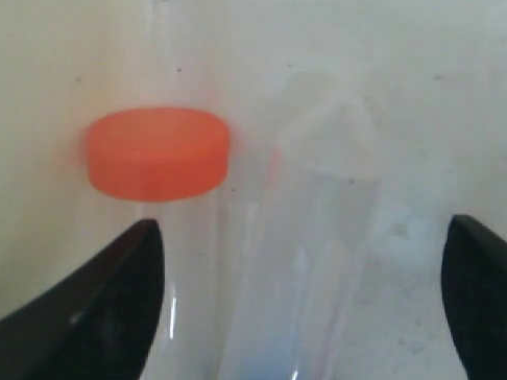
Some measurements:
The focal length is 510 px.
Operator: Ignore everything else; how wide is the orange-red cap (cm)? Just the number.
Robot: 3.5
